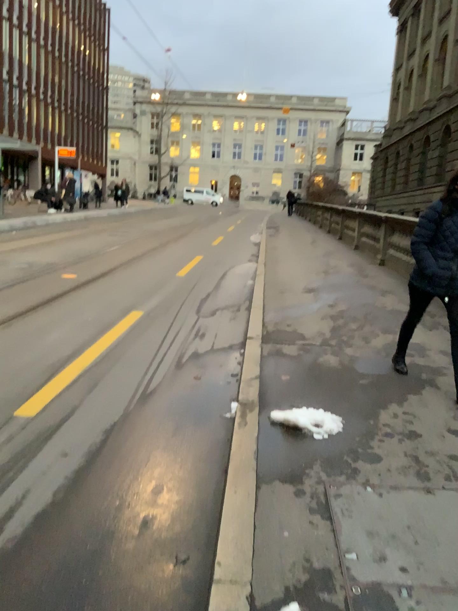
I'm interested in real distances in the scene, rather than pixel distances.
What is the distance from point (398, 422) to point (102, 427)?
6.31ft

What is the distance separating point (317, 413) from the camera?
3439 millimetres

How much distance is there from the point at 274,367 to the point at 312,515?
2.07 meters

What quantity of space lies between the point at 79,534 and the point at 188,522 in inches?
19.4

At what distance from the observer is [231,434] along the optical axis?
3.21m

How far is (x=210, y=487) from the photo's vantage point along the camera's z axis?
8.78 feet

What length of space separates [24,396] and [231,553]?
226 centimetres

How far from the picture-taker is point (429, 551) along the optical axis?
83.8 inches

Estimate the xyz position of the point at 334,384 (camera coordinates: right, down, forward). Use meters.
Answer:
(0.83, 0.67, 3.97)

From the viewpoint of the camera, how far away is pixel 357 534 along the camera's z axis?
2219mm

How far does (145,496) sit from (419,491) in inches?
54.3

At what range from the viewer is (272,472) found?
270 centimetres

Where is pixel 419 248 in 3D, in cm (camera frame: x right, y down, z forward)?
(141, -37, 373)

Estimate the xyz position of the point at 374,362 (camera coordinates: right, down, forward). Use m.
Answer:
(1.29, 0.56, 4.48)

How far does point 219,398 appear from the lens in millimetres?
3865

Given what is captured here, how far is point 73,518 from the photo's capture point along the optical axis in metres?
2.37

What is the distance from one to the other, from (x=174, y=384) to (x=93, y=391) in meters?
0.64

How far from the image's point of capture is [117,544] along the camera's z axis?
7.24 feet
